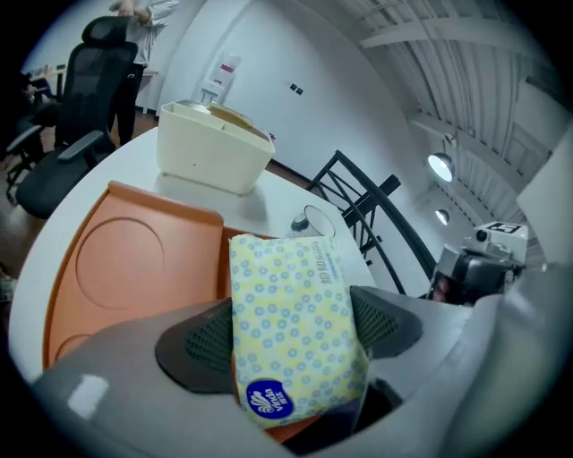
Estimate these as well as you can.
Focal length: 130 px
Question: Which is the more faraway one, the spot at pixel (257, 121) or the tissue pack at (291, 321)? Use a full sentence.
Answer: Looking at the spot at pixel (257, 121) and the tissue pack at (291, 321), the one further back is the spot at pixel (257, 121).

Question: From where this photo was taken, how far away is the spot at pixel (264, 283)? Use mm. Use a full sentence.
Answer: Seen from the camera, the spot at pixel (264, 283) lies at a depth of 71 mm.

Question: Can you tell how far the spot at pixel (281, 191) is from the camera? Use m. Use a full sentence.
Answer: In this image, the depth of the spot at pixel (281, 191) is roughly 0.410 m.

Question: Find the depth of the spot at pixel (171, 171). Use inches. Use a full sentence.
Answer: From the viewpoint of this photo, the spot at pixel (171, 171) is 7.6 in away.

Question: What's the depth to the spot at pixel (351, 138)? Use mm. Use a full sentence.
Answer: The distance from the camera to the spot at pixel (351, 138) is 2047 mm.

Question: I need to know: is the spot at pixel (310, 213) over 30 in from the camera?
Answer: Nope

